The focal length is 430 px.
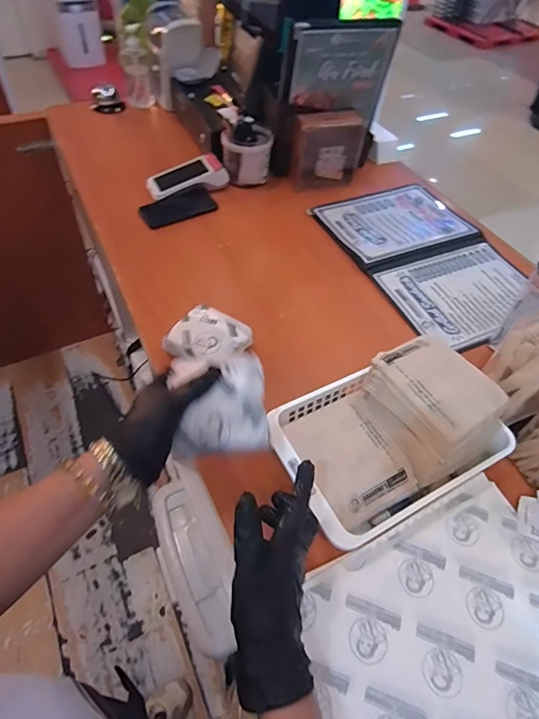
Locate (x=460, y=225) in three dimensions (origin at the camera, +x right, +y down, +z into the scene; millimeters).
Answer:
(431, -303, 978)

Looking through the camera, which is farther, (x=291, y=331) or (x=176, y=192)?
(x=176, y=192)

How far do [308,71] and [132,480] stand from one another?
0.873 meters

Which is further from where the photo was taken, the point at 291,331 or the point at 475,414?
the point at 291,331

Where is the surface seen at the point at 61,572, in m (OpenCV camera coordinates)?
(-0.632, 0.646, 1.318)

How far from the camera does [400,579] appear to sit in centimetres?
52.5

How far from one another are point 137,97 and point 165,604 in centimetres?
148.5

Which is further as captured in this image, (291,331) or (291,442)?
(291,331)

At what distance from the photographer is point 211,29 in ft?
3.820

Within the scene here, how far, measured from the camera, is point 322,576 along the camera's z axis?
52.0cm

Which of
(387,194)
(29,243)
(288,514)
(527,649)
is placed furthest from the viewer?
(29,243)

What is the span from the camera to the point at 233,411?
0.454 m

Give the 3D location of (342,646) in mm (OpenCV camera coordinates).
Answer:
(79, 312, 477)

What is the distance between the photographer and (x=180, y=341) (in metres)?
0.678

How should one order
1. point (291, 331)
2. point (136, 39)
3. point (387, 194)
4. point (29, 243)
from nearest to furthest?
point (291, 331)
point (387, 194)
point (136, 39)
point (29, 243)

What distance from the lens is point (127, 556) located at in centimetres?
136.0

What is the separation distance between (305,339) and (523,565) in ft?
1.446

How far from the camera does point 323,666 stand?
1.519 ft

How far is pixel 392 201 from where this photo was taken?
3.329 ft

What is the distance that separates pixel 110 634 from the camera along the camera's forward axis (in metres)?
1.236

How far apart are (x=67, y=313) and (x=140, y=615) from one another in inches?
43.93

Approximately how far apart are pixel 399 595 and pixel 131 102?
1370mm

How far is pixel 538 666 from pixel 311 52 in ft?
3.420
